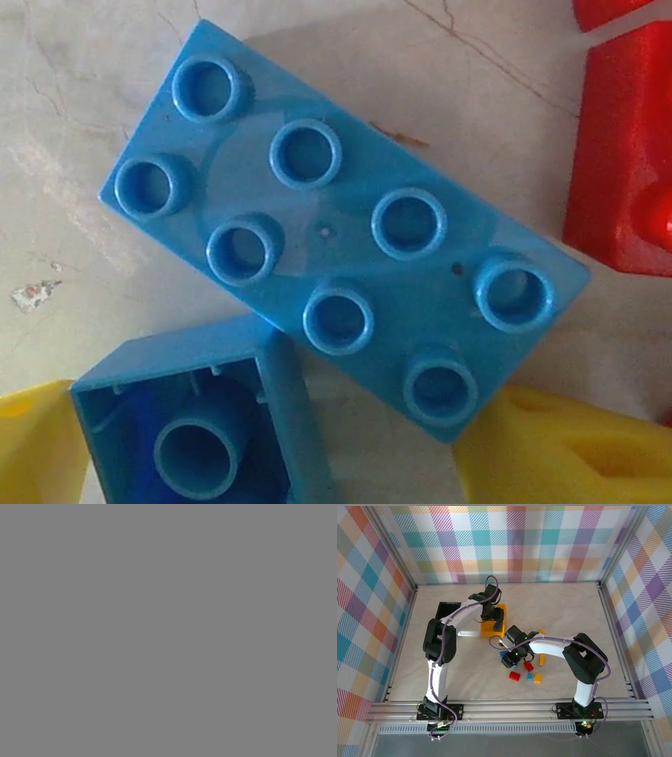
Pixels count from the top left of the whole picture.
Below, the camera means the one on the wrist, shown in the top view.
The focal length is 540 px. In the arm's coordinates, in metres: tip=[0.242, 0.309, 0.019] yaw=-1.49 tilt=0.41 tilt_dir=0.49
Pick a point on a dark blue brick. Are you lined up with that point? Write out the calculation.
Dark blue brick: pixel (199, 435)
Where the gripper would land: (268, 407)
Offset right in the picture ~ -0.009 m
Offset up in the picture ~ 0.000 m
Picture right, in the arm's axes = (cos(yaw), sin(yaw)) = (cos(-1.49), sin(-1.49)) = (0.081, -0.997)
Picture up, in the arm's axes = (-sin(yaw), cos(yaw)) = (0.997, 0.081)
Move = offset right * picture right + offset up * picture up = -0.009 * (0.081, -0.997) + 0.000 * (0.997, 0.081) = (-0.001, 0.009) m
New position = tip + move = (0.242, 0.309) + (-0.001, 0.009) = (0.241, 0.318) m
Distance to move = sqrt((-0.001)**2 + 0.009**2) = 0.009 m
Lined up (within 0.02 m)? 0.009 < 0.02, so yes
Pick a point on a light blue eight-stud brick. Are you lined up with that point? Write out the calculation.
Light blue eight-stud brick: pixel (342, 307)
Where the gripper would land: (268, 407)
Offset right in the picture ~ 0.013 m
Offset up in the picture ~ 0.023 m
Picture right, in the arm's axes = (cos(yaw), sin(yaw)) = (cos(-1.49), sin(-1.49)) = (0.081, -0.997)
Picture up, in the arm's axes = (-sin(yaw), cos(yaw)) = (0.997, 0.081)
Move = offset right * picture right + offset up * picture up = 0.013 * (0.081, -0.997) + 0.023 * (0.997, 0.081) = (0.024, -0.011) m
New position = tip + move = (0.242, 0.309) + (0.024, -0.011) = (0.266, 0.298) m
Distance to move = sqrt(0.024**2 + (-0.011)**2) = 0.026 m
Lined up (within 0.02 m)? 0.026 >= 0.02, so no
